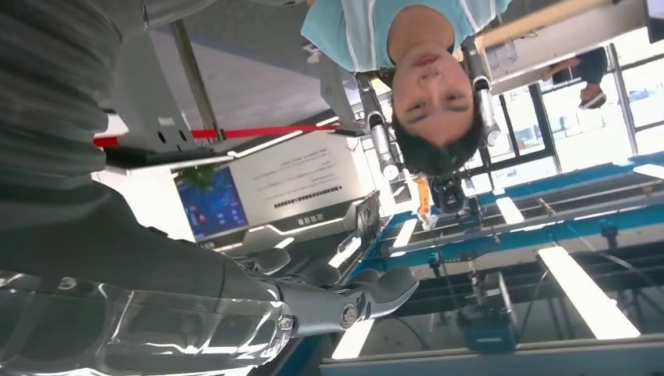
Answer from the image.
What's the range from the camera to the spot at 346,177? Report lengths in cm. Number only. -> 661.4
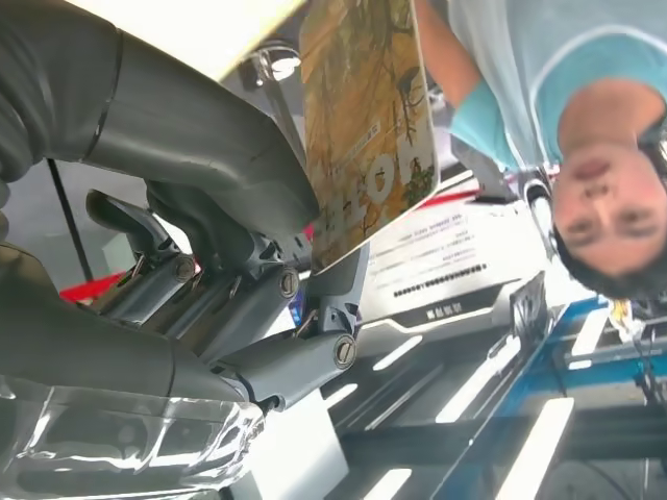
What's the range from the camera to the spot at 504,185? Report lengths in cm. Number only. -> 313.8
